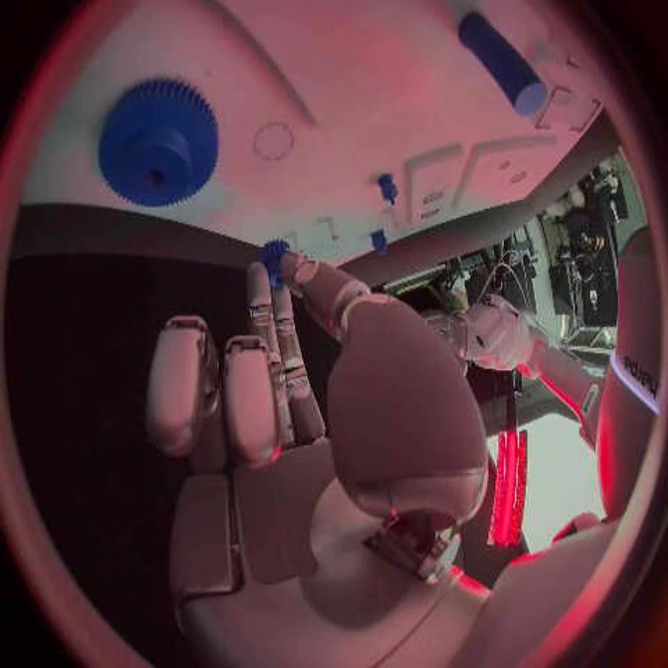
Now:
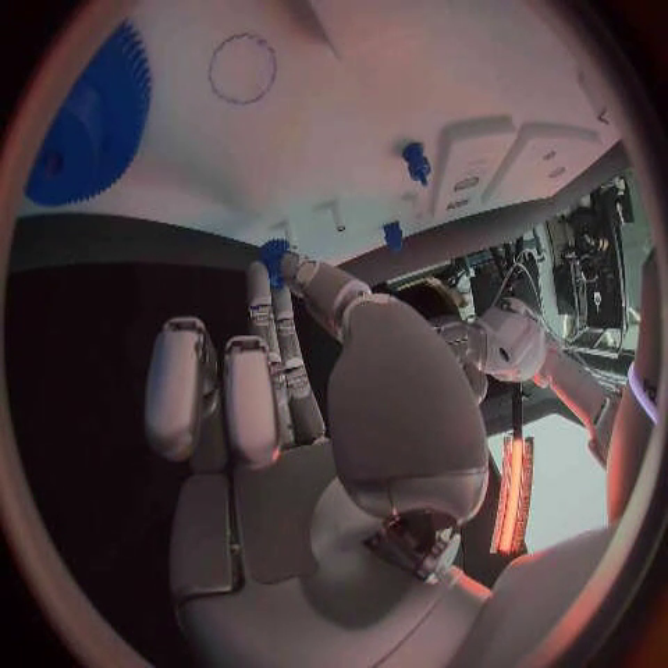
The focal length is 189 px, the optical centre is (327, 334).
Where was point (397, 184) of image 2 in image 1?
[375, 203]
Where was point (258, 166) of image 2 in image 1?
[277, 195]
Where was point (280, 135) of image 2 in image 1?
[292, 177]
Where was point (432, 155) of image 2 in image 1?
[400, 180]
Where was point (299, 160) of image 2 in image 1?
[304, 191]
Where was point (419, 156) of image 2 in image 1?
[390, 183]
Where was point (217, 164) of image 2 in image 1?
[251, 193]
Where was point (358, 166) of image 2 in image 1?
[345, 193]
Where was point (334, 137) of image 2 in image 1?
[327, 176]
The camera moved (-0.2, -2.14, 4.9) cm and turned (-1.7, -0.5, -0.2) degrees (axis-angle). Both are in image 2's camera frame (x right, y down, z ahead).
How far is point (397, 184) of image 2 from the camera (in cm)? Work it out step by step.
Same point in image 1: (375, 203)
Lens distortion: too large to triangulate
Estimated depth ≈ 13.0 cm
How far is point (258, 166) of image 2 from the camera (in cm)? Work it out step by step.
Same point in image 1: (277, 195)
Lens distortion: too large to triangulate
Estimated depth ≈ 8.1 cm
